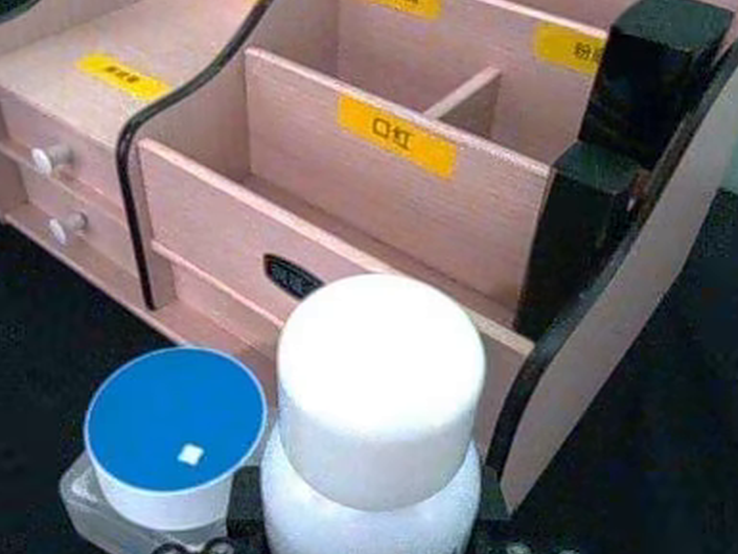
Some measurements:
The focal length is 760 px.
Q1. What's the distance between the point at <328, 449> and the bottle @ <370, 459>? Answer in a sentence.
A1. The distance separating the point at <328, 449> and the bottle @ <370, 459> is roughly 0.3 inches.

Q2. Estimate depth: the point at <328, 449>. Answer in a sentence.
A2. The point at <328, 449> has a depth from the camera of 4.9 inches.

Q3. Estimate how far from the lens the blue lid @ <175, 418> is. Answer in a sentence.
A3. The z-distance from the camera to the blue lid @ <175, 418> is 8.7 inches.

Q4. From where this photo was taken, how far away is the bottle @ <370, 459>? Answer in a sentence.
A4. The camera sees the bottle @ <370, 459> at a depth of 4.8 inches.

